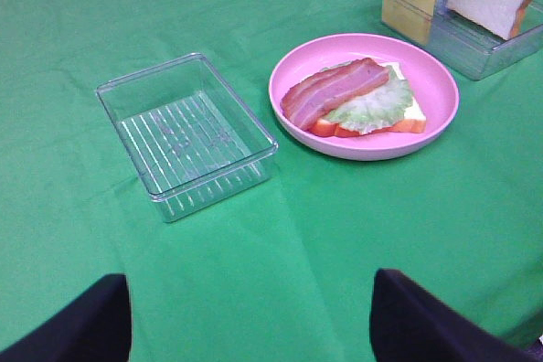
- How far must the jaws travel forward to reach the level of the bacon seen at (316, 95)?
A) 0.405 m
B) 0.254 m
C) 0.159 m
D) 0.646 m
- A) 0.405 m
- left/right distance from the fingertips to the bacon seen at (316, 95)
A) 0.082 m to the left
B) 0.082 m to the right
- B) 0.082 m to the right
